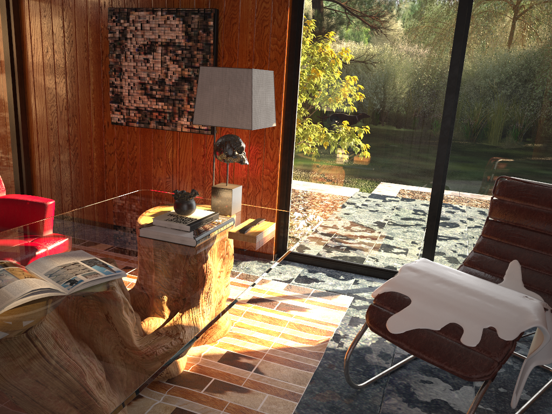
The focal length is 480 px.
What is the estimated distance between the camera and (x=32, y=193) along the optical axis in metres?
4.35

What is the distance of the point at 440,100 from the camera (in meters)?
3.04

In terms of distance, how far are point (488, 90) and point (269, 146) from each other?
1469 mm

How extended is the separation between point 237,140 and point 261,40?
121 cm

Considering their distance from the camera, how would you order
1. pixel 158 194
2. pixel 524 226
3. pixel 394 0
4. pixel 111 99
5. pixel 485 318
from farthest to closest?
pixel 111 99 → pixel 394 0 → pixel 158 194 → pixel 524 226 → pixel 485 318

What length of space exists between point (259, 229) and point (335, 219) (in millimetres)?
1399

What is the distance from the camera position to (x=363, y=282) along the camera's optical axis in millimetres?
3330

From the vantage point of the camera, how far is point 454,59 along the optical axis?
296 cm

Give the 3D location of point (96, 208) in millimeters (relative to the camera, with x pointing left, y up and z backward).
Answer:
(920, -7, -2448)

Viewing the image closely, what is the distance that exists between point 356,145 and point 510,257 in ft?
4.09

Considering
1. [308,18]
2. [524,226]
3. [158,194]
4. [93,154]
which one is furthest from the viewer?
[93,154]

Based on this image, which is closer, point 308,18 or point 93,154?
point 308,18

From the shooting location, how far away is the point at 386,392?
214 centimetres

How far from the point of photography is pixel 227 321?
2539mm

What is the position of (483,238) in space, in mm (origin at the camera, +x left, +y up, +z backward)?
(-1152, -175, -2650)

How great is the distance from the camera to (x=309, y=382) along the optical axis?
2.18 m

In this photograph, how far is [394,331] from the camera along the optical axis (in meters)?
1.92

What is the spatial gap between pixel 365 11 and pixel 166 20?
4.62 ft

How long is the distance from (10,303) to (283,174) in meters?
2.35

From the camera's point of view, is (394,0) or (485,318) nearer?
(485,318)

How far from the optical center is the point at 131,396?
3.44 ft

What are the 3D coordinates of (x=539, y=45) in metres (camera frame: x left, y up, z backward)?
(-1.56, 0.95, -2.83)
